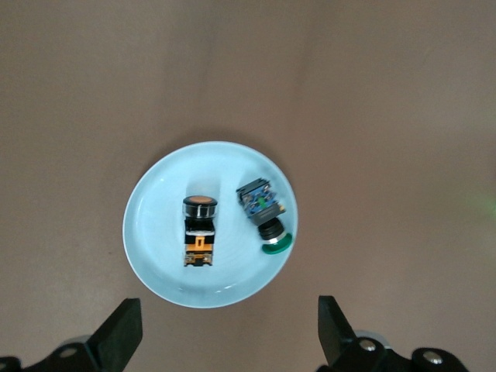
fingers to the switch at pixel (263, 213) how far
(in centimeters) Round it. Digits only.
16

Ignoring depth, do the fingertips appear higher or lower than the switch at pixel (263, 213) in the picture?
lower

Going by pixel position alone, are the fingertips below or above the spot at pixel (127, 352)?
above

